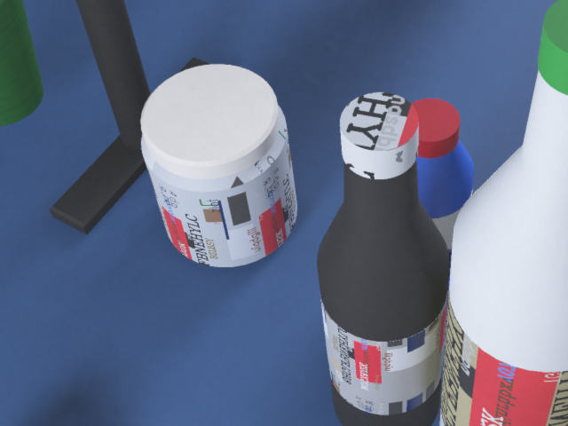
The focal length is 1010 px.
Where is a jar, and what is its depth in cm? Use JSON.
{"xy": [220, 164], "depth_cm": 55.5}
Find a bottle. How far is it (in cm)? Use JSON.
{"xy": [383, 274], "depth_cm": 43.1}
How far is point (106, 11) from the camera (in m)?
0.59
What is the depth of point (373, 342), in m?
0.46
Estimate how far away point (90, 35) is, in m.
0.60
